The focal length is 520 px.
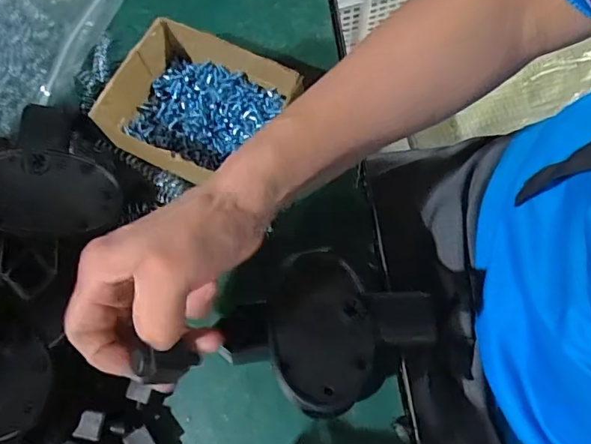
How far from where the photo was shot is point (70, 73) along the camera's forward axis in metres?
0.408

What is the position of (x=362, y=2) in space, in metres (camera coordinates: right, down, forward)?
(0.108, -0.354, 0.844)

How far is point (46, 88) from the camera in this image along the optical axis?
0.400 m

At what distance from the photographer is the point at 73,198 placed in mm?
346

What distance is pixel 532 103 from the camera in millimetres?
580

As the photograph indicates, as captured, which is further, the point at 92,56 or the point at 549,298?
the point at 92,56

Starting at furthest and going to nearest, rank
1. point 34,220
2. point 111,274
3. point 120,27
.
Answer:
1. point 120,27
2. point 34,220
3. point 111,274

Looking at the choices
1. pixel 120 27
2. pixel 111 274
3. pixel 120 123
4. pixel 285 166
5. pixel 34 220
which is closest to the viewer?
pixel 111 274

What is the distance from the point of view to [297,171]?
0.926 ft

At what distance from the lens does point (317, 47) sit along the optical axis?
0.433m

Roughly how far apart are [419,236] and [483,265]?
5.9cm

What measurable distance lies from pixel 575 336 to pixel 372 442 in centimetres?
14.2

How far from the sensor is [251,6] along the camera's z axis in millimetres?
443

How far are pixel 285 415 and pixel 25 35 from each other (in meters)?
0.348

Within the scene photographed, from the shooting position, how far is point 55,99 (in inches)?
15.77

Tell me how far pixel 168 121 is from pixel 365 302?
20.4cm

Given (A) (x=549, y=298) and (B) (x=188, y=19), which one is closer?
(A) (x=549, y=298)

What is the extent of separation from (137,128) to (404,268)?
253mm

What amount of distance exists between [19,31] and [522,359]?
45.4 cm

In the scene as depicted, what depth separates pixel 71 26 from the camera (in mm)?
412

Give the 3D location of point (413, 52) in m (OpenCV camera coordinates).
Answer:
(0.066, -0.095, 0.292)

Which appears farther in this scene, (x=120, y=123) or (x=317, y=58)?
(x=317, y=58)

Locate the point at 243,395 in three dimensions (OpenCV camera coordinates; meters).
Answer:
(-0.035, 0.117, 0.351)
